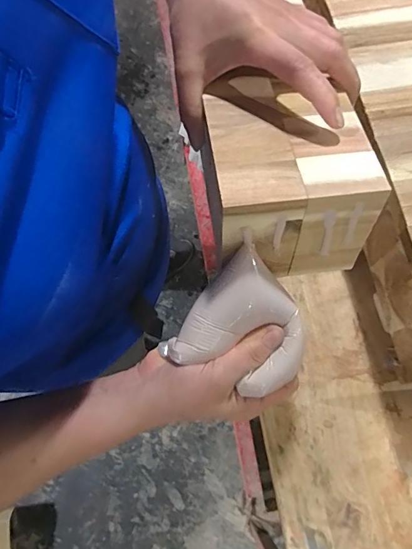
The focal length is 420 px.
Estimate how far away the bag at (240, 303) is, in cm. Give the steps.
Opposite edges: (250, 232), (161, 355)
Physical size ~ 11.4 cm
Size in the image = sqrt((250 - 161)**2 + (355 - 232)**2) = 152 px
Depth = focal length * physical size / size in the image = 420 * 11.4 / 152 = 31.5 cm
